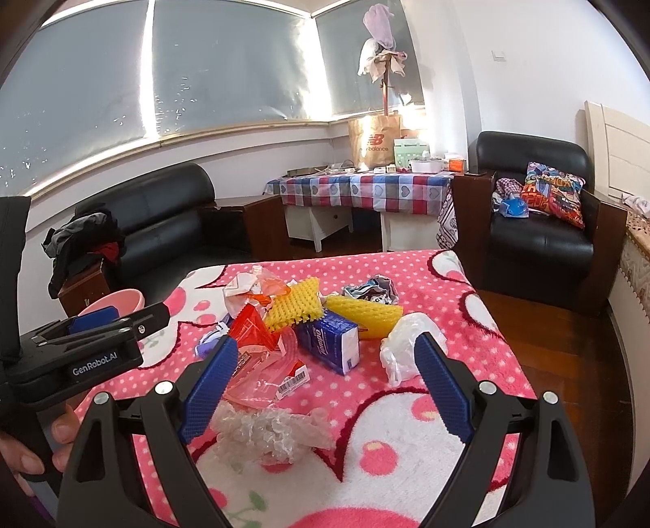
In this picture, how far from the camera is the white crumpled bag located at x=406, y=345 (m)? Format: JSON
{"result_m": 0.20}
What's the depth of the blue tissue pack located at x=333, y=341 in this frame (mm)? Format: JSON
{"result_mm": 220}
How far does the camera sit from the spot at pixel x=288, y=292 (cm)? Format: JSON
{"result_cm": 28}
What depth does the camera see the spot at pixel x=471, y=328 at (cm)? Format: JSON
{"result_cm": 24}
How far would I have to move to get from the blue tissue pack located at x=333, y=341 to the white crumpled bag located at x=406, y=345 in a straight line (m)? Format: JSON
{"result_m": 0.07}
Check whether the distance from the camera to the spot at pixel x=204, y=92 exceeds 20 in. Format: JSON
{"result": true}
